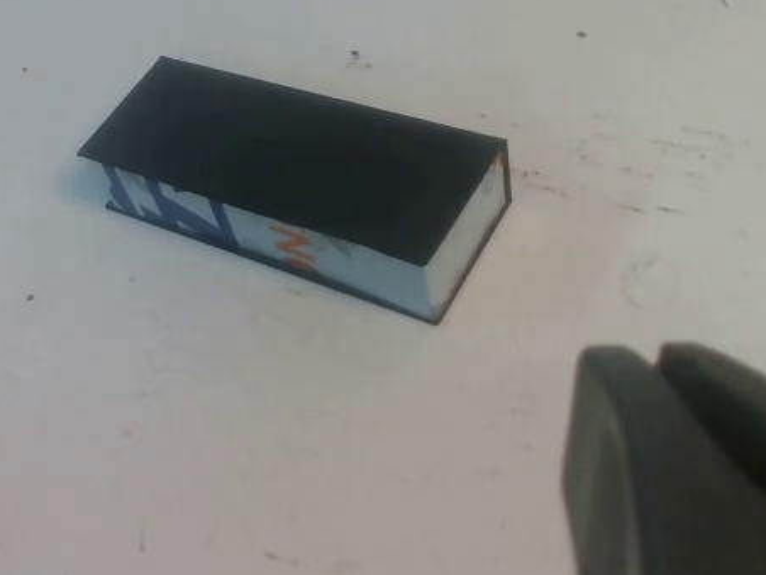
> 5 cm: is the case at (299, 175) wider than that? True or false?
True.
> Estimate the physical length of the case at (299, 175) from the picture.
I make the case at (299, 175) about 18.0 cm.
> Give me the range from the camera to the case at (299, 175).
Estimated at 42.3 cm.
